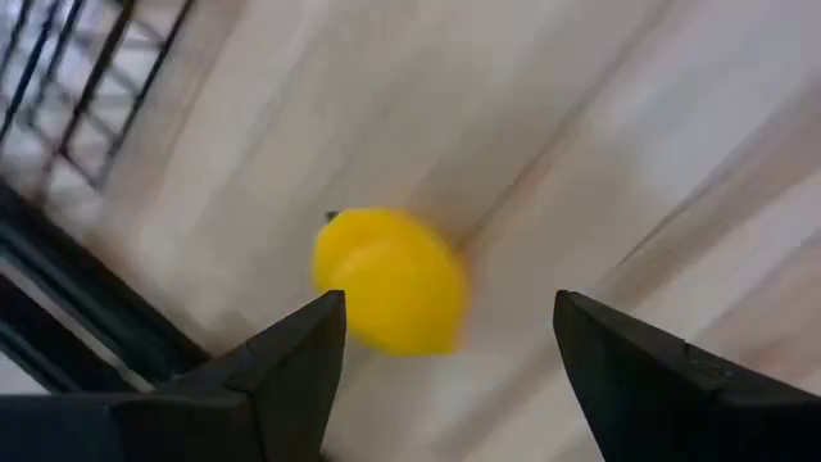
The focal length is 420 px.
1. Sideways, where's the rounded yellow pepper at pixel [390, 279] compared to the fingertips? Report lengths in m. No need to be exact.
left 0.02
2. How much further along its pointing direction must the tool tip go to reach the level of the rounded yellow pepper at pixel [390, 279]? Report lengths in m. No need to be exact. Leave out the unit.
0.05
